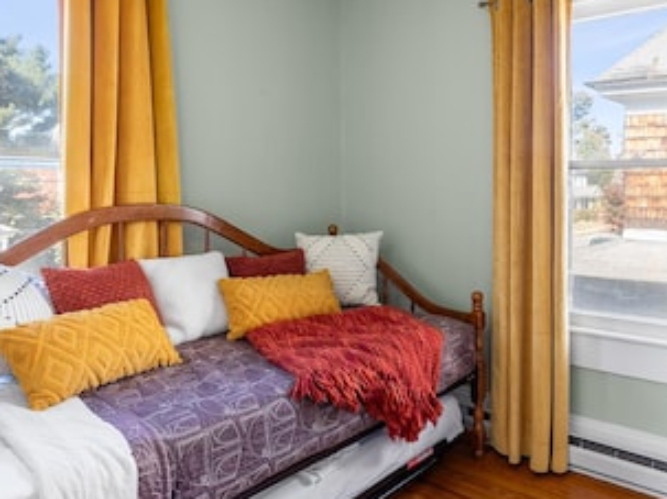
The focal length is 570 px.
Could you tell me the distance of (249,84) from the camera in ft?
10.3

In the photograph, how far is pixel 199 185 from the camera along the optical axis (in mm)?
3016

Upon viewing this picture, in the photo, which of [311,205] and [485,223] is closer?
[485,223]

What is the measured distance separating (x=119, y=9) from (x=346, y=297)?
64.2 inches

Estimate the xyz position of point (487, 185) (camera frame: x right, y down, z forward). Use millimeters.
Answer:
(797, -326, 2820)

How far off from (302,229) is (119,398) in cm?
164

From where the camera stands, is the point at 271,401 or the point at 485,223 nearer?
the point at 271,401

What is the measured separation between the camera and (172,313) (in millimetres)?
2546

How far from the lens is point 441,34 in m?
2.92

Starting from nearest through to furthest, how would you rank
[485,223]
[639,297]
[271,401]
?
[271,401] < [639,297] < [485,223]

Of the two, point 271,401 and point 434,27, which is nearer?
point 271,401

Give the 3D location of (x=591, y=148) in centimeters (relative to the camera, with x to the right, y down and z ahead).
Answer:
(120, -47, 244)

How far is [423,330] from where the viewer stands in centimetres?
248

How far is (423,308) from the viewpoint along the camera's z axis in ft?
9.97

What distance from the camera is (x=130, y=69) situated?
8.61 feet

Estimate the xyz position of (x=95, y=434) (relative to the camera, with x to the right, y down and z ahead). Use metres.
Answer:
(-0.57, 0.46, 1.73)

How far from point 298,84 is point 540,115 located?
4.87 ft

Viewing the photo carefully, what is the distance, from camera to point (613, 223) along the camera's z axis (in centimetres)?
241

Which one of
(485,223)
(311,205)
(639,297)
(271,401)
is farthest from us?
(311,205)

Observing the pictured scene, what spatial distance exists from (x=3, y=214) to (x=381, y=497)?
1.85 metres

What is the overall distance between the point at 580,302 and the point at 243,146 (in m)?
1.89

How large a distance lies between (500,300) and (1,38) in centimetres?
231

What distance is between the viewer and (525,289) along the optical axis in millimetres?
2624
